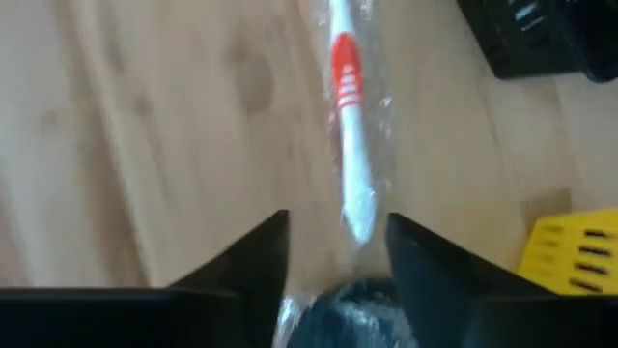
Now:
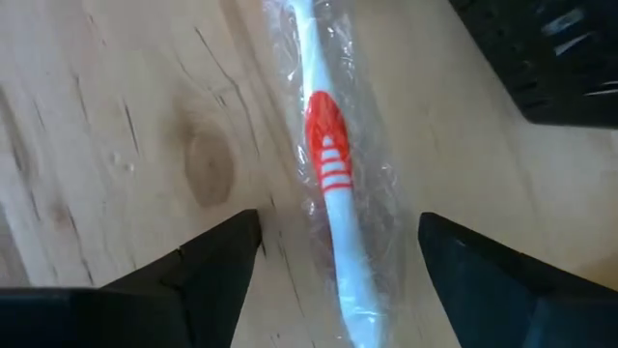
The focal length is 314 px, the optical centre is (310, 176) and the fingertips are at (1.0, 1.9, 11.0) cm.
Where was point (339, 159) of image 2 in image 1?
[354, 83]
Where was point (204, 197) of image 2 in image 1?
[248, 105]
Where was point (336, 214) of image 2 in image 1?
[348, 124]
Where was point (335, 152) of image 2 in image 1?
[351, 78]
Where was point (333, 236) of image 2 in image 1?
[344, 141]
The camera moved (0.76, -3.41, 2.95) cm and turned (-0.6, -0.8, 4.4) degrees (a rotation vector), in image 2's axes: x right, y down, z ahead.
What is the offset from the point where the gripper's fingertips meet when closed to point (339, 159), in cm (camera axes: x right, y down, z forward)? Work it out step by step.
In image 1: (354, 83)
Lens distortion: small
Corrected for the turn = (354, 83) rotated by (0.6, 0.8, -4.4) degrees = (351, 76)
Disparity in y = 76 − 159 = -83 px
Pixels from centre = 76 − 176 = -100 px
Depth = (focal length × move down − pixels from centre × move ahead) / disparity = (314 × (-3.41) − (-100) × 2.95) / (-83) = (-1070.74 − (-295)) / (-83) = -775.74 / (-83) = 9.3 cm
Right of the camera = (x − centre x) × depth / focal length = (339 − 310) × 9.3 / 314 = 0.9 cm
Down from the camera = (y − centre y) × depth / focal length = (159 − 176) × 9.3 / 314 = -0.5 cm
From the fingertips = (right, down, depth) − fingertips = (0.9, -0.5, 9.3) − (1.0, 1.9, 11.0) = (-0.1, -2.4, -1.7) cm
Between the fingers? no
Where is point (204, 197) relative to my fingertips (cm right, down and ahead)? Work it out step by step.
In image 1: (248, 105)
Lens distortion: small
Corrected for the turn = (248, 105) rotated by (0.6, 0.8, -4.4) degrees = (247, 107)
Disparity in y = 107 − 197 = -90 px
Pixels from centre = 107 − 176 = -69 px
Depth = (focal length × move down − pixels from centre × move ahead) / disparity = (314 × (-3.41) − (-69) × 2.95) / (-90) = (-1070.74 − (-203.55)) / (-90) = -867.19 / (-90) = 9.6 cm
Right of the camera = (x − centre x) × depth / focal length = (204 − 310) × 9.6 / 314 = -3.2 cm
Down from the camera = (y − centre y) × depth / focal length = (197 − 176) × 9.6 / 314 = 0.6 cm
From the fingertips = (right, down, depth) − fingertips = (-3.2, 0.6, 9.6) − (1.0, 1.9, 11.0) = (-4.2, -1.3, -1.4) cm
Between the fingers? maybe
